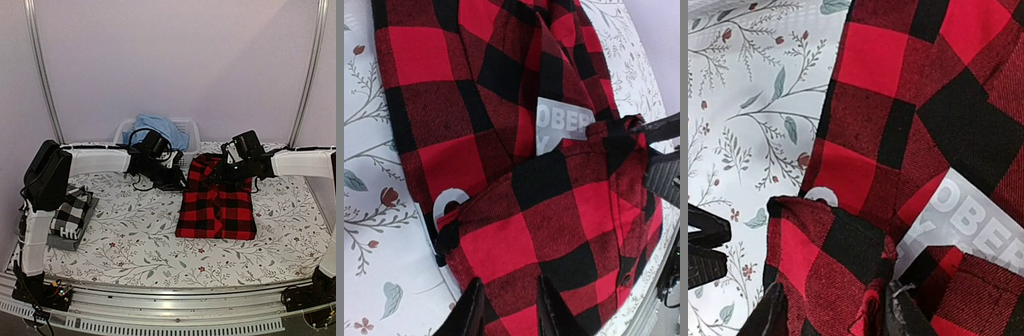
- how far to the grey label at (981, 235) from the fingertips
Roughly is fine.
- ~7 centimeters.
